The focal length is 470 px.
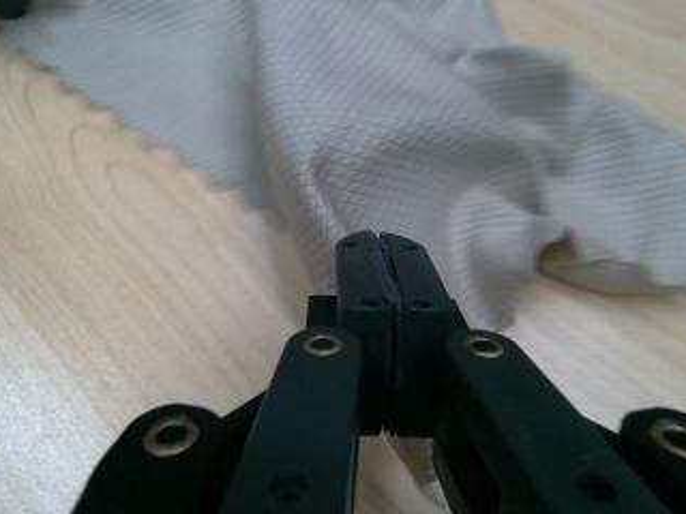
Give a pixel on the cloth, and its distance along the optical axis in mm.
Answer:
(399, 106), 152 mm

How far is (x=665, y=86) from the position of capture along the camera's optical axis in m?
0.196

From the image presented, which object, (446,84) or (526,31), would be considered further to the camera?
(526,31)

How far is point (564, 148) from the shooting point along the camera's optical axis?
0.161m

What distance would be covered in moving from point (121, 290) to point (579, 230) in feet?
0.449

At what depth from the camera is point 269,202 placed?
0.151 metres

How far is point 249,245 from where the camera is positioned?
143 mm

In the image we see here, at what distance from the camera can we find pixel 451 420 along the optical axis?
7.4cm

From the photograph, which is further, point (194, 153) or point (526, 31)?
point (526, 31)

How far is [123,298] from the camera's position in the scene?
0.132m

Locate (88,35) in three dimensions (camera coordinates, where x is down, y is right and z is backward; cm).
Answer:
(-8.7, -10.0, -18.0)

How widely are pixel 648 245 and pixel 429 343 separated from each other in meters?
0.103

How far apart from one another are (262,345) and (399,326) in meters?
0.060

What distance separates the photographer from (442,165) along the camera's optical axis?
0.146 meters

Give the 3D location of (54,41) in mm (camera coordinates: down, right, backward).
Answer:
(-84, -112, -178)

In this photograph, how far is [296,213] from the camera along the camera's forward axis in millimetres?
127

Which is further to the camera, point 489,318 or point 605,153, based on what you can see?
point 605,153

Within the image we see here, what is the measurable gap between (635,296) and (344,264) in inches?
4.09
